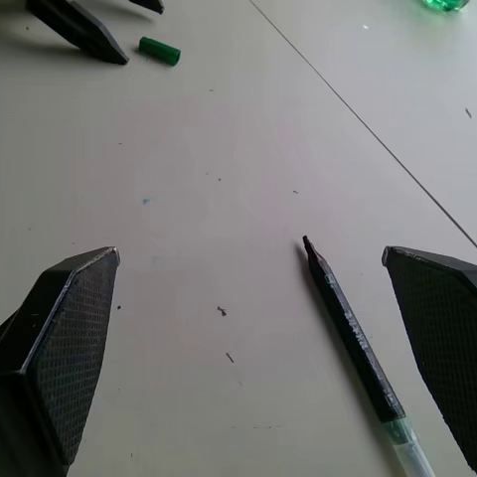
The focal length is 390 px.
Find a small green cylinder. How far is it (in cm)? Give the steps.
Location: (154, 49)
Endpoints: (139, 41), (178, 59)
Size in pixels = √((178 - 139)² + (59 - 41)²) = 43 px
True size ≈ 3.5 cm
Depth = focal length · true size / size in pixels = 390 · 3.5 / 43 = 31.7 cm
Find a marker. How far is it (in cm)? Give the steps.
Location: (387, 404)
Endpoints: (352, 364), (374, 353)
Size in pixels = √((374 - 352)² + (364 - 353)²) = 25 px
True size ≈ 1.2 cm
Depth = focal length · true size / size in pixels = 390 · 1.2 / 25 = 18.7 cm
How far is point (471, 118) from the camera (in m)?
0.373
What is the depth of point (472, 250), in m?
0.272
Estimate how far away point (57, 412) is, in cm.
6.5
